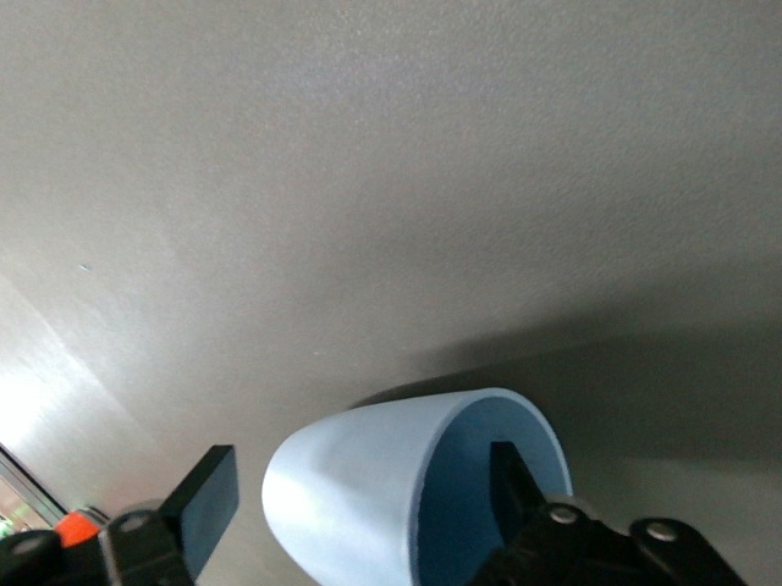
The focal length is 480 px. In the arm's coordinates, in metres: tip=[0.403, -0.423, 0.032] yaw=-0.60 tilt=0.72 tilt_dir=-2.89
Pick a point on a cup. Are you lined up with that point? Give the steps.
Cup: at (368, 490)
Spot straight below the gripper: (365, 477)
Gap right in the image: about 0.013 m
Gap up in the image: about 0.023 m (measured in the arm's xy plane; from this camera angle, the point appears below the landing spot)
Image right, in the arm's axes = (cos(yaw), sin(yaw)) = (cos(-0.60), sin(-0.60)) = (0.825, -0.565)
Image up, in the arm's axes = (-sin(yaw), cos(yaw)) = (0.565, 0.825)
Move = gap right * image right + gap up * image up = 0.013 * (0.825, -0.565) + 0.023 * (0.565, 0.825) = (0.024, 0.012) m
Target = tip + move = (0.403, -0.423) + (0.024, 0.012) = (0.427, -0.411) m
Distance to move = sqrt(0.024^2 + 0.012^2) = 0.027 m
Lined up (within 0.02 m)? 0.027 >= 0.02, so no
